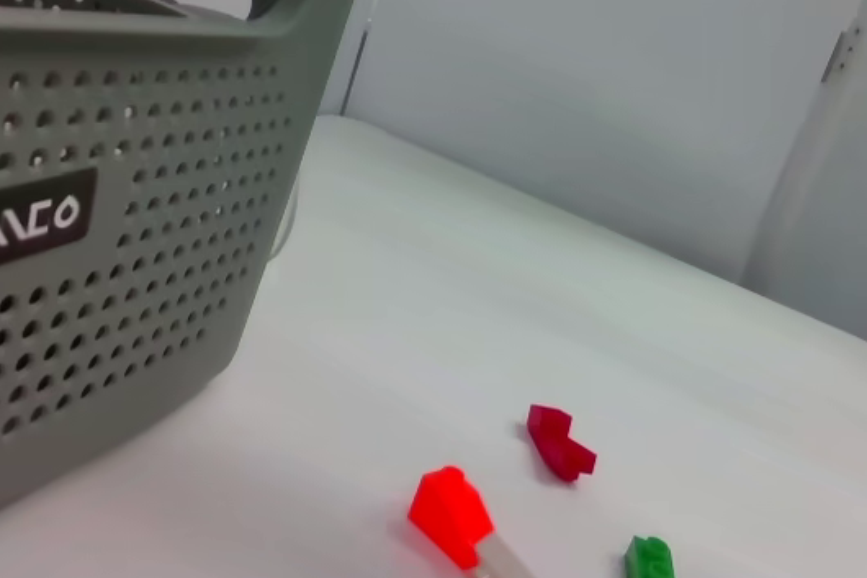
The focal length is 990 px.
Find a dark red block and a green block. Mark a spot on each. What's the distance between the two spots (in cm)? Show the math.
Dark red block: pixel (560, 442), depth ~ 44.6 cm
Green block: pixel (653, 565), depth ~ 37.6 cm
Gap across the image ~ 4.1 cm
Depth gap = 44.6 - 37.6 = 7.0 cm
Straight-line distance = sqrt(gap across the image**2 + depth gap**2) = sqrt(4.1**2 + 7.0**2) = 8.1 cm
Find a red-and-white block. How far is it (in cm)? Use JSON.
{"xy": [453, 516], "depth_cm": 35.6}
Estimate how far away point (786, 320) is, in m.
0.786
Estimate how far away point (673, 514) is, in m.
0.440
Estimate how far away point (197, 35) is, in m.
0.276
